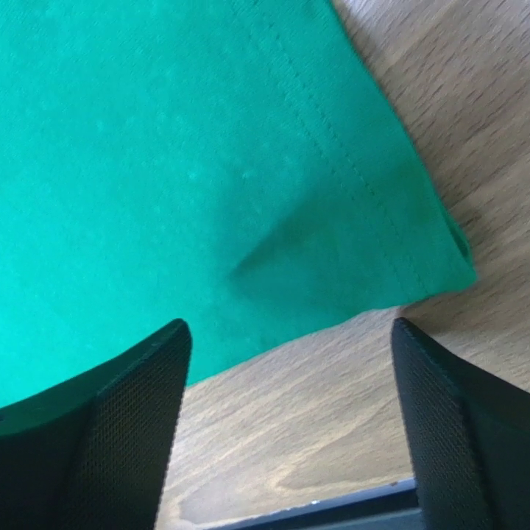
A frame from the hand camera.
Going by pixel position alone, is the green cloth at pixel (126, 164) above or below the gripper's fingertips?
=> above
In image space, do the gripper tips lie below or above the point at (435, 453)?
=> above
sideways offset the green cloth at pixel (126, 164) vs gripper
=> left 5.1 cm
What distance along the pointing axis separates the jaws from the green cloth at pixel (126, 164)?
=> about 4.1 cm
